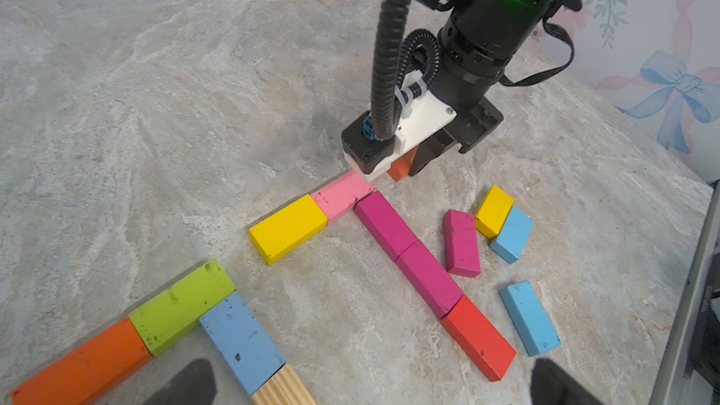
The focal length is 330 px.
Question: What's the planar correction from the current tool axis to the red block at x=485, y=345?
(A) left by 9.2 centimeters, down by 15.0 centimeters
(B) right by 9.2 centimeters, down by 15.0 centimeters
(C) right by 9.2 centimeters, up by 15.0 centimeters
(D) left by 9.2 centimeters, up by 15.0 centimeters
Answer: B

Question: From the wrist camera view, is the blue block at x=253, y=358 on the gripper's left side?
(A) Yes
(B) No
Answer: A

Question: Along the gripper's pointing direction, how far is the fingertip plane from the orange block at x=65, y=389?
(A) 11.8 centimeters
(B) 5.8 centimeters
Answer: B

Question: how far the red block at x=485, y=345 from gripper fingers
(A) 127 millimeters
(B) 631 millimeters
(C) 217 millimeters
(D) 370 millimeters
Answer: C

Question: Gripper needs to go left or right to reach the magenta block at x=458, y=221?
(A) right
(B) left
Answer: A

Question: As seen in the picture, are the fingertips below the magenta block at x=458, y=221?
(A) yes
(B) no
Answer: A

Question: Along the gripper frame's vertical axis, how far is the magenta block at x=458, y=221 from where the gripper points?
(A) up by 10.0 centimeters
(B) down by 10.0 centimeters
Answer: B

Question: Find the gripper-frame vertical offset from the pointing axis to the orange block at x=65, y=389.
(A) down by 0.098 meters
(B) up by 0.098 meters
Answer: A

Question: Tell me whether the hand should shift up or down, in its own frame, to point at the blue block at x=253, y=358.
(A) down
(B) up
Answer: A

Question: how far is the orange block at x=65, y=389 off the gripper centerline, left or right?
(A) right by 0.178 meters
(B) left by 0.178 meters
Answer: B

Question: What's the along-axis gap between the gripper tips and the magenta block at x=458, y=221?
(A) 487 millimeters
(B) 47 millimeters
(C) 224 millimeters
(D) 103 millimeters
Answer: C

